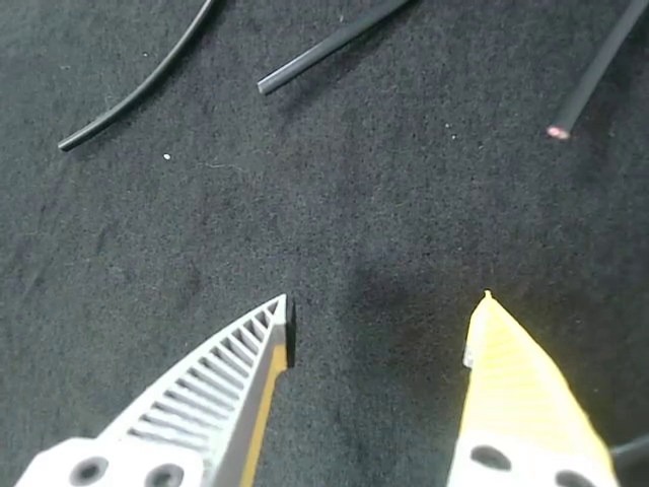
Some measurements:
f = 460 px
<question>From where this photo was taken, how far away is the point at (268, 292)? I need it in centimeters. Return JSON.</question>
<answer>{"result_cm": 15.1}</answer>
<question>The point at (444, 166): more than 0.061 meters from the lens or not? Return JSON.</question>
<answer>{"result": true}</answer>
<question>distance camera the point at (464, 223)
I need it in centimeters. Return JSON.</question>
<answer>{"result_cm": 13.3}</answer>
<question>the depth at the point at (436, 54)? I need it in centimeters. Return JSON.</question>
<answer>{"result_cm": 14.0}</answer>
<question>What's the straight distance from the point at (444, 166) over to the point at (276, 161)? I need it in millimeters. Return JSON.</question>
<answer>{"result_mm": 54}</answer>
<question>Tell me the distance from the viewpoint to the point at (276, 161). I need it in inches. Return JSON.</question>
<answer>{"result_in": 6.1}</answer>
